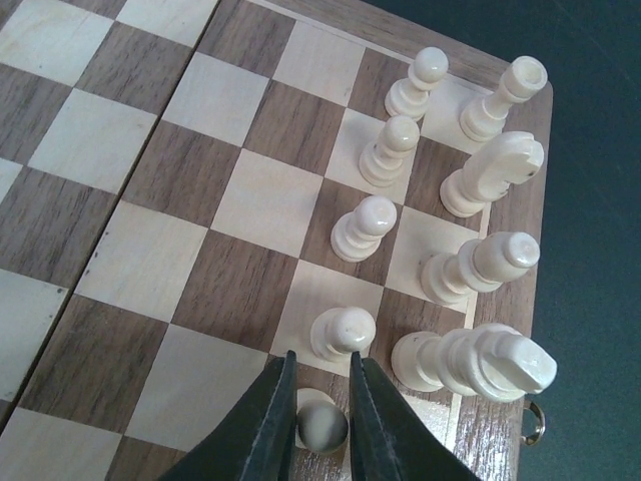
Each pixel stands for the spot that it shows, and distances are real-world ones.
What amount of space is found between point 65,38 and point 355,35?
0.342ft

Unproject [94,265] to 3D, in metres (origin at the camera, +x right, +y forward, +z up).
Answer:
(-0.066, 0.113, -0.006)

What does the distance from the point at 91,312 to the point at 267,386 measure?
0.214ft

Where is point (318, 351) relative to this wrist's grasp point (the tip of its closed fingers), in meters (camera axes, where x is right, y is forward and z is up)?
(-0.002, 0.019, 0.002)

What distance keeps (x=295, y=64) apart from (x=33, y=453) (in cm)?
14.4

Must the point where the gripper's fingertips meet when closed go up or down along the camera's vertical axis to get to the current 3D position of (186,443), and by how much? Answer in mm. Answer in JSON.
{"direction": "down", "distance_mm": 21}

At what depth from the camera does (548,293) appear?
0.168 meters

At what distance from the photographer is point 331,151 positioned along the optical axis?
5.48 inches

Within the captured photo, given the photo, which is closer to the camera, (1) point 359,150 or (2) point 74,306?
(2) point 74,306

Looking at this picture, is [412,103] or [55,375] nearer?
[55,375]

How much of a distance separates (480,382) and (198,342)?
2.97 inches

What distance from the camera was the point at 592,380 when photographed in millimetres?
160

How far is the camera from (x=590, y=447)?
0.152 meters

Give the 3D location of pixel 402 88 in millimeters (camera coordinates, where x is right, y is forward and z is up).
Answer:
(29, 140, 55)

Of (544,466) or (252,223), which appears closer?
(252,223)

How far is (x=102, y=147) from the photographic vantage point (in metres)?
0.123

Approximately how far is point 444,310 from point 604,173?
0.430 feet

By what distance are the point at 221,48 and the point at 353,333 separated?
11.3 cm

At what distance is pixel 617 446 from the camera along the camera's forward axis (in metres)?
0.154

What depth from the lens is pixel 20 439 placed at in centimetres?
9.8

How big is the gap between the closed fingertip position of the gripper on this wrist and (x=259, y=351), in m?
0.027

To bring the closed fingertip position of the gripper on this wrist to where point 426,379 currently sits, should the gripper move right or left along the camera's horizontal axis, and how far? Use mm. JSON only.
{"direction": "right", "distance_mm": 28}

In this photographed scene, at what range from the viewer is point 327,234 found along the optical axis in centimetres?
13.0

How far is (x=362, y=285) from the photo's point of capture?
12.8 centimetres

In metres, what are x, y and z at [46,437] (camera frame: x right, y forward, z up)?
(-0.070, 0.099, -0.050)
